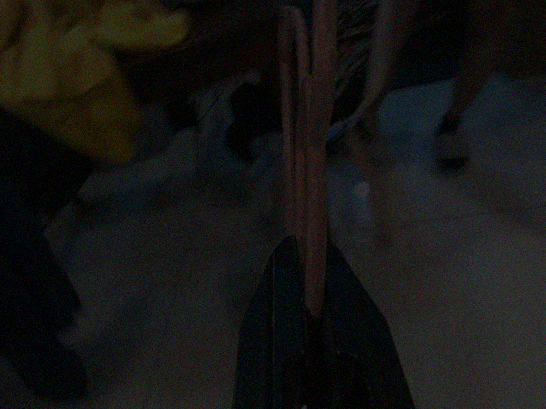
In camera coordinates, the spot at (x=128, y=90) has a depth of 53.8 cm.
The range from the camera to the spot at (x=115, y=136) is 55.6 cm.
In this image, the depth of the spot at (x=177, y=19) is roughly 53.7 cm.
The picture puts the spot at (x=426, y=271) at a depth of 89.6 cm.
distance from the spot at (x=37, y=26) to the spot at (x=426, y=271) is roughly 94.0 cm
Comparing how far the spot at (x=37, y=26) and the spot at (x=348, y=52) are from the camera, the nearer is the spot at (x=37, y=26).
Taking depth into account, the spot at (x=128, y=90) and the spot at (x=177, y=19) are 13.5 cm apart.
